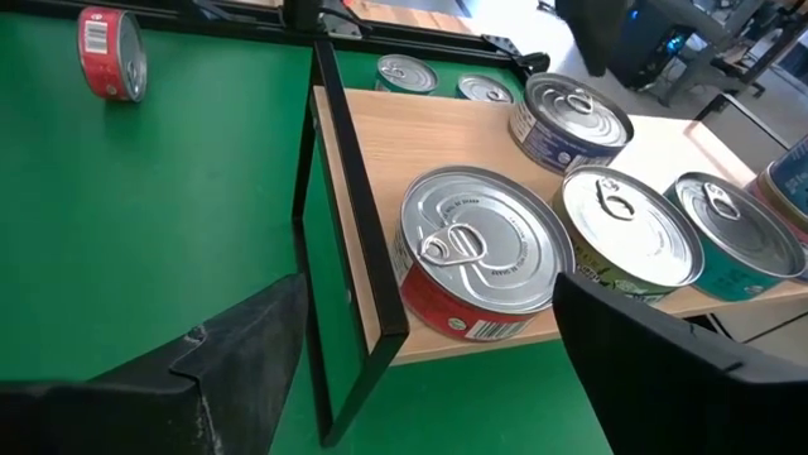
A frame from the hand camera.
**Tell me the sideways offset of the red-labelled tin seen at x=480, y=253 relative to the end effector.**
Right: 2.4 cm.

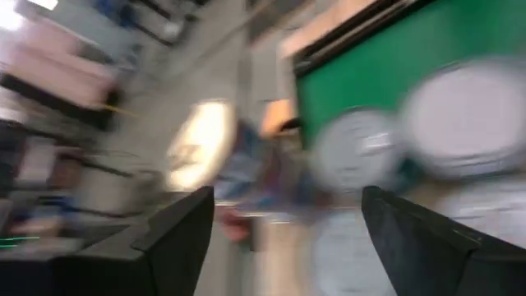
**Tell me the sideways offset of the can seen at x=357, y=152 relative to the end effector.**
Right: 7.3 cm.

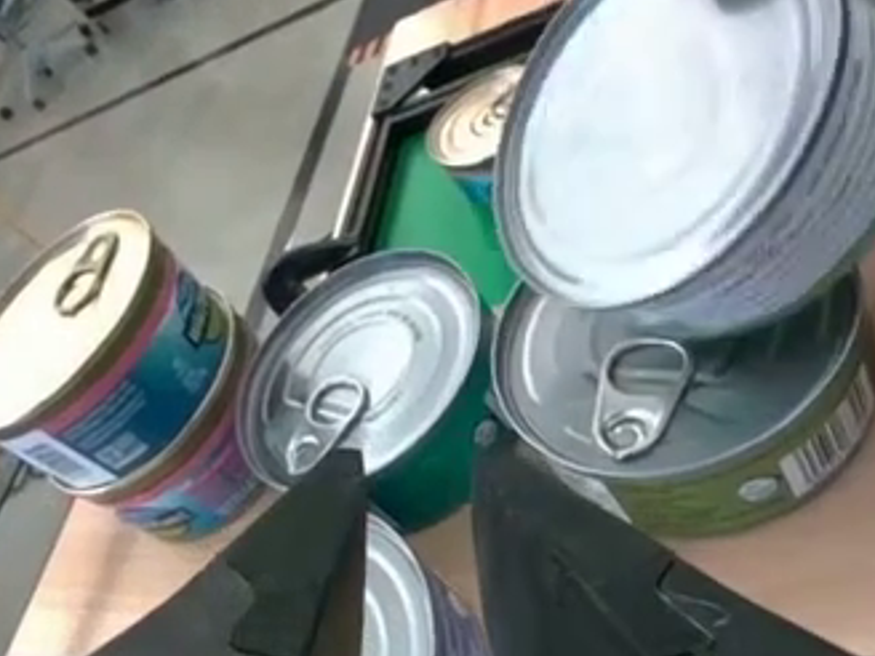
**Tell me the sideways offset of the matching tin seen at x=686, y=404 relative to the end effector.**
Right: 6.4 cm.

